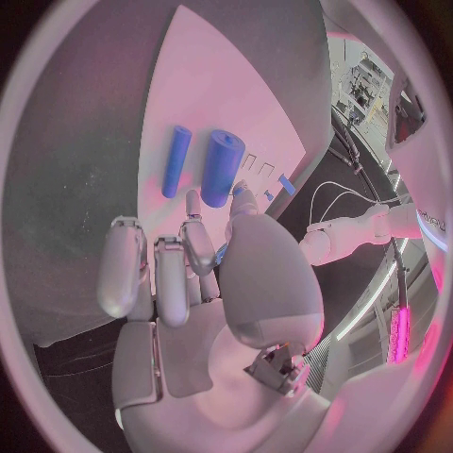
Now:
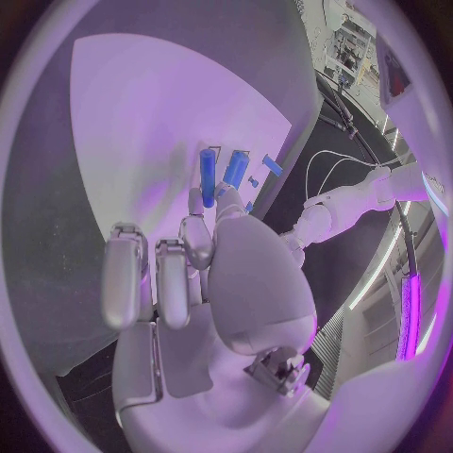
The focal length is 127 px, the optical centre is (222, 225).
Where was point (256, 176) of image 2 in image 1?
[271, 191]
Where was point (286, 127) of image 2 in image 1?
[301, 152]
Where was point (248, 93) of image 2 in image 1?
[282, 115]
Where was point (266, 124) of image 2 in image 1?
[288, 145]
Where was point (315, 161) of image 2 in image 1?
[320, 191]
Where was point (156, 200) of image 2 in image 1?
[193, 182]
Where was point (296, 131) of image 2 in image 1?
[308, 158]
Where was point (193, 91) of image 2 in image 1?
[248, 99]
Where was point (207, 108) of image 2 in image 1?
[252, 117]
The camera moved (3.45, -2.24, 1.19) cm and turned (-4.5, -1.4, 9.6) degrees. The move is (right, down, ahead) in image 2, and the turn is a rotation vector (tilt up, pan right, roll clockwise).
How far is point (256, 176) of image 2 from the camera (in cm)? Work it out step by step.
In image 1: (271, 191)
Lens distortion: too large to triangulate
Depth ≈ 28.5 cm
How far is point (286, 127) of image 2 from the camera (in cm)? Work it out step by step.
In image 1: (301, 152)
Lens distortion: too large to triangulate
Depth ≈ 25.1 cm
